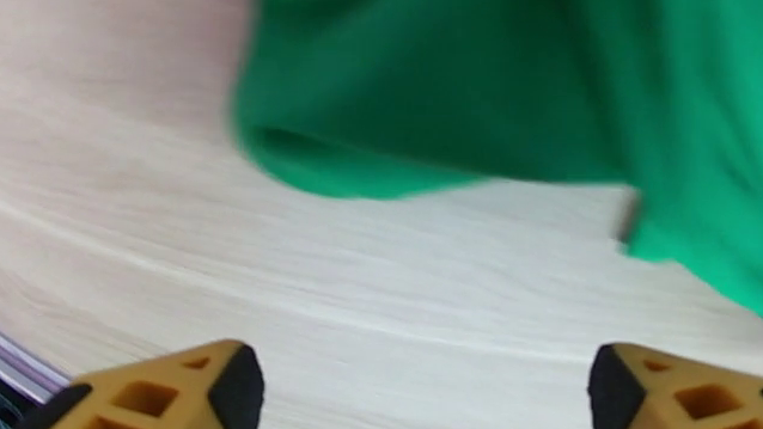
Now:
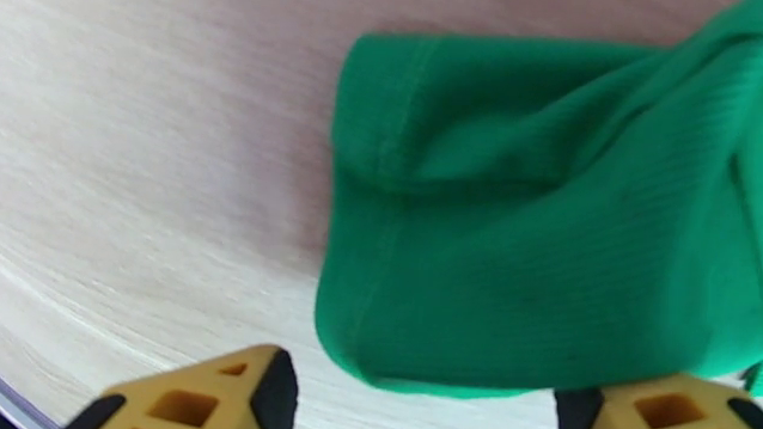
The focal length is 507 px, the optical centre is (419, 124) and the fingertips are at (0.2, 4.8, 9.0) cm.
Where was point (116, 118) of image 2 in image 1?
[93, 37]
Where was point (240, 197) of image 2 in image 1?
[189, 82]
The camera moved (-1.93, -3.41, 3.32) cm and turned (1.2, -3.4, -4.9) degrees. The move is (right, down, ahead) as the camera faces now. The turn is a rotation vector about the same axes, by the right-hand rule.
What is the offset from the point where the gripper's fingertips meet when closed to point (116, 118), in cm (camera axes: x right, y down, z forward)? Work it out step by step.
In image 1: (93, 37)
Lens distortion: too large to triangulate
Depth by eye: about 11.5 cm
Right of the camera: about -8.0 cm
Down from the camera: about -0.2 cm
Offset = (right, down, depth) - fingertips = (-8.0, -0.2, 11.5) - (0.2, 4.8, 9.0) = (-8.2, -5.0, 2.5) cm
Between the fingers? no
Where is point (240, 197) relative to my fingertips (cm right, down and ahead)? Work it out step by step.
In image 1: (189, 82)
Lens distortion: too large to triangulate
Depth by eye: about 11.7 cm
Right of the camera: about -4.4 cm
Down from the camera: about 1.8 cm
Offset = (right, down, depth) - fingertips = (-4.4, 1.8, 11.7) - (0.2, 4.8, 9.0) = (-4.6, -3.0, 2.7) cm
Between the fingers? no
